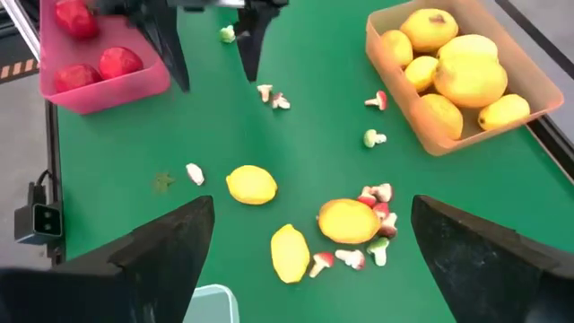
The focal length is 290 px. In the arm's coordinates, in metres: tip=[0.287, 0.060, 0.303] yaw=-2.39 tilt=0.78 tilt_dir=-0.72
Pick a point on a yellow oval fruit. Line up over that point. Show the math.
Yellow oval fruit: at (252, 185)
Spot straight below the gripper: (316, 268)
Gap right in the image ≈ -0.083 m
Gap up in the image ≈ 0.103 m
Image right, in the arm's axes = (cos(yaw), sin(yaw)) = (cos(-2.39), sin(-2.39)) = (-0.731, -0.683)
Image up, in the arm's axes = (-sin(yaw), cos(yaw)) = (0.683, -0.731)
Move = gap right × image right + gap up × image up = -0.083 × (-0.731, -0.683) + 0.103 × (0.683, -0.731) = (0.131, -0.019) m
Goal = tip + move = (0.287, 0.060) + (0.131, -0.019) = (0.418, 0.041) m
Distance to move = √(0.131² + (-0.019)²) = 0.132 m
Lined up already (within 0.02 m)? 0.132 ≥ 0.02, so no
